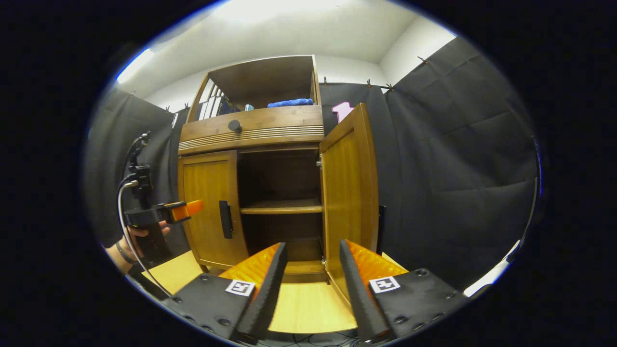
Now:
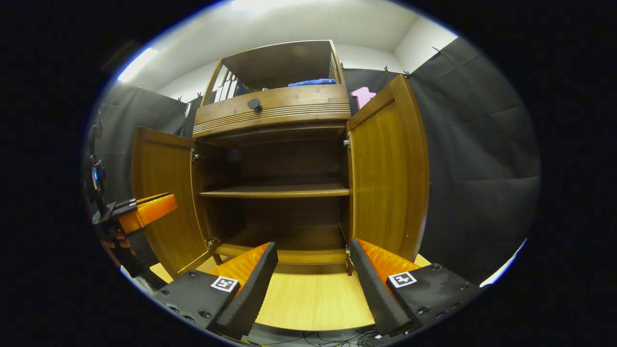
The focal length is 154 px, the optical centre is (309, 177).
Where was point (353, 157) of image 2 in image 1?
[324, 177]
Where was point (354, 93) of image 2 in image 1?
[334, 109]
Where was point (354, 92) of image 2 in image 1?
[335, 107]
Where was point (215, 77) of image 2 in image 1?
[201, 92]
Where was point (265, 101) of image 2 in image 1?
[245, 122]
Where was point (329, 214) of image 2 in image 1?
[308, 228]
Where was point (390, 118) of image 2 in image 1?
[350, 145]
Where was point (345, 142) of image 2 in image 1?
[318, 163]
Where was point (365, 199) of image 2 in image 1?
[334, 216]
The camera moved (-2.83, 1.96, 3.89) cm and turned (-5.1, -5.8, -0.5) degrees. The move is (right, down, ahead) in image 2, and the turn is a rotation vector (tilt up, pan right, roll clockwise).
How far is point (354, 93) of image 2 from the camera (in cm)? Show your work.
Same point in image 1: (334, 109)
Lens distortion: too large to triangulate
Depth ≈ 91.2 cm
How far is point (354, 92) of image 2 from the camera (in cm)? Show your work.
Same point in image 1: (335, 107)
Lens distortion: too large to triangulate
Depth ≈ 91.0 cm
